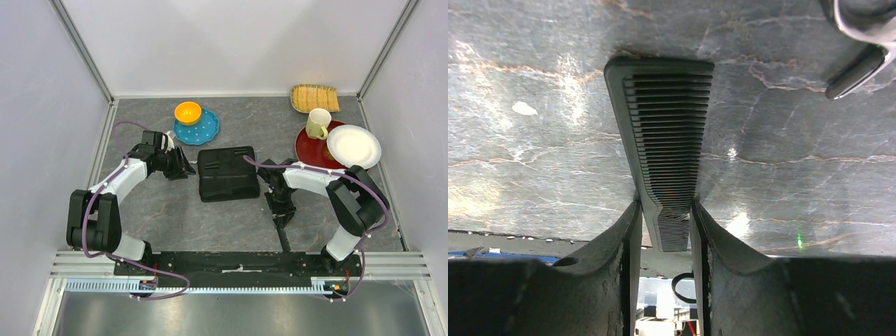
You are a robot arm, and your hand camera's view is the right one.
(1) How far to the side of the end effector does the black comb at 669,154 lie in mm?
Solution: right by 1
